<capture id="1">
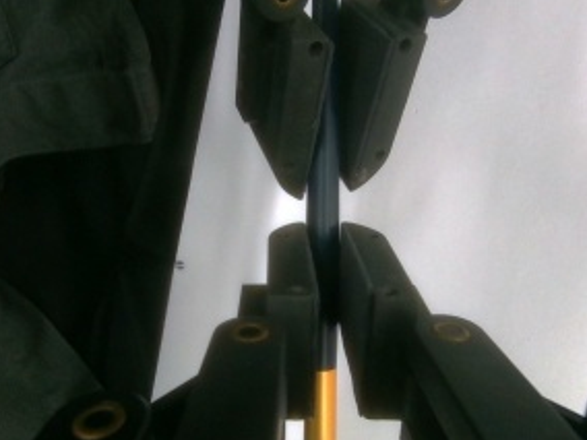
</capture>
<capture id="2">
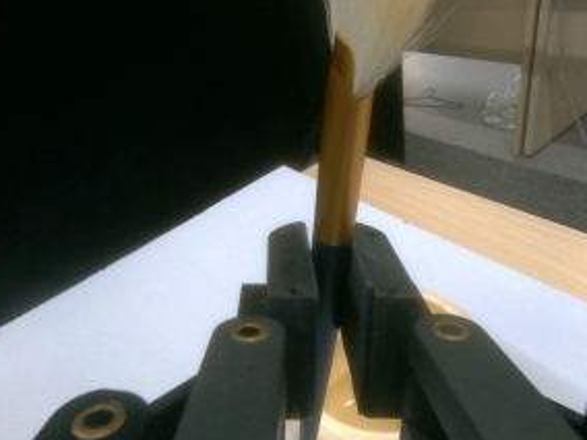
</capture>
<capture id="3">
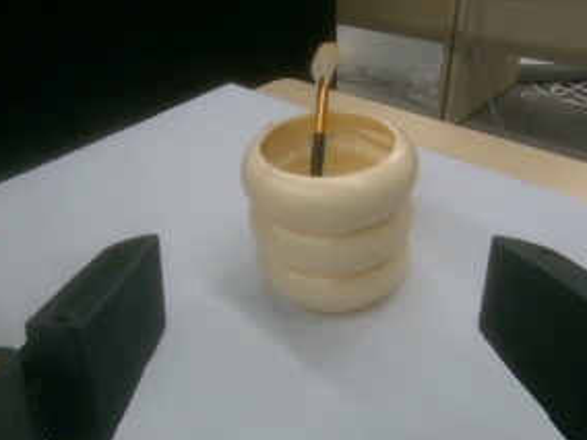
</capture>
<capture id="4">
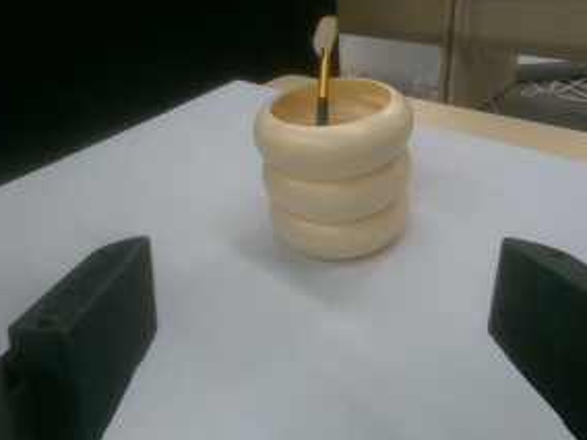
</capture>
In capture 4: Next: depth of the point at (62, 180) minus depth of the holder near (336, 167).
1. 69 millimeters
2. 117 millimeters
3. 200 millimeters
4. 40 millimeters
3
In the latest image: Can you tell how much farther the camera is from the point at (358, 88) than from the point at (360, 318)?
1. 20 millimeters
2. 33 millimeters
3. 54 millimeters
3
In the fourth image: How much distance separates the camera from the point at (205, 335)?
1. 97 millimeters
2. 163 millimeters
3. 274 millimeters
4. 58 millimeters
3
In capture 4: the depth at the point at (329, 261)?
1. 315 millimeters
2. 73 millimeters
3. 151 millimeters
1
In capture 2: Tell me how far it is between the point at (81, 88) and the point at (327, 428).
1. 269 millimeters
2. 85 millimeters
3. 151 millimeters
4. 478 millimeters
4
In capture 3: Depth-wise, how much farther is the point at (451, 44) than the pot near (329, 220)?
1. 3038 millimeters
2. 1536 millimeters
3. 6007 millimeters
2
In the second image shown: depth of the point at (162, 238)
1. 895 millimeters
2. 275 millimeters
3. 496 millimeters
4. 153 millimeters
3
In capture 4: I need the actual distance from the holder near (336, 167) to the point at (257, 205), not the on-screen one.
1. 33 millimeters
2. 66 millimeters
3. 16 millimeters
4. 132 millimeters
4
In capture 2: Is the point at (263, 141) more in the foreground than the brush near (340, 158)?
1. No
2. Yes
1
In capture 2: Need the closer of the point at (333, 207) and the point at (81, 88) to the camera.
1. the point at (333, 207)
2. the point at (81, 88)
1
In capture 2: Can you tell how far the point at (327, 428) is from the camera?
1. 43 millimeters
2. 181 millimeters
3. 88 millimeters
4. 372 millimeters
2
